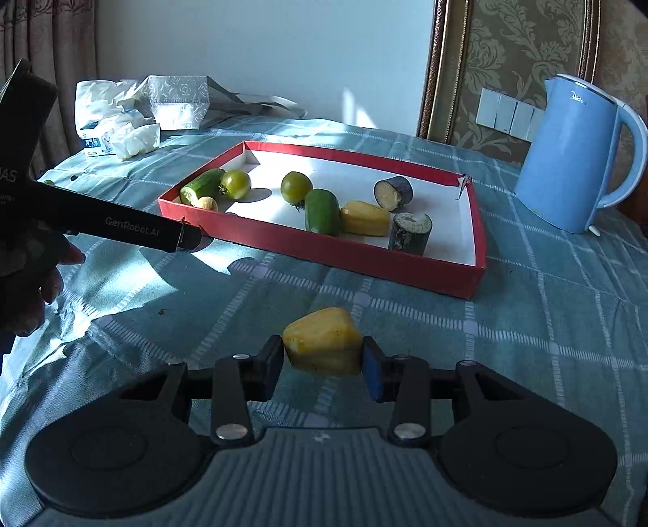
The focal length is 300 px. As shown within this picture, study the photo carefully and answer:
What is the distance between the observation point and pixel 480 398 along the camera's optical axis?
64mm

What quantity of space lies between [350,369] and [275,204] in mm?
238

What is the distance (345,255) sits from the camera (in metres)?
0.244

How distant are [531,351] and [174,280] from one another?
305 mm

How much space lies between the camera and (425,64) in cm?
57.0

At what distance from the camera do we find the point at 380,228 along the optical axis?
28.5cm

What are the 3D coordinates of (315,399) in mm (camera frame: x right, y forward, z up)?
(-3, 171, -78)

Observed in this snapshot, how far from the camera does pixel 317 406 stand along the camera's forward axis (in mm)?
168

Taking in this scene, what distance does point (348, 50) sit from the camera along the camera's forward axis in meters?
0.616

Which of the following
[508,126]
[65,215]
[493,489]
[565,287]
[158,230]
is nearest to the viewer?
[493,489]

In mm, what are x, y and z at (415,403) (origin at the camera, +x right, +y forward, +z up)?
(23, 67, -33)

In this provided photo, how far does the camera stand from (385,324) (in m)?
0.216

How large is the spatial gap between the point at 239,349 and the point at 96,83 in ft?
2.234

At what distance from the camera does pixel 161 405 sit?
2.38 inches

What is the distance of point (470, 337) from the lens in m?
0.209

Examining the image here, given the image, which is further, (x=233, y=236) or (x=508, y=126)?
(x=508, y=126)

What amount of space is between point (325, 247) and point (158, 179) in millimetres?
297

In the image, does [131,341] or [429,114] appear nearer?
[131,341]

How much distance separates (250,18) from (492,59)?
635 millimetres

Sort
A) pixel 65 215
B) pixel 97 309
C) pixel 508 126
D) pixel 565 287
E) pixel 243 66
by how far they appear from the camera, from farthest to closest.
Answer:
pixel 243 66 > pixel 508 126 > pixel 565 287 > pixel 97 309 > pixel 65 215

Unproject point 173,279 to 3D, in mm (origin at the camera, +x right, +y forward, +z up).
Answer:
(-126, 239, -9)

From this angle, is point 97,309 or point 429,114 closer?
point 97,309

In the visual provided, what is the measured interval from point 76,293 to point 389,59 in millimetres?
768
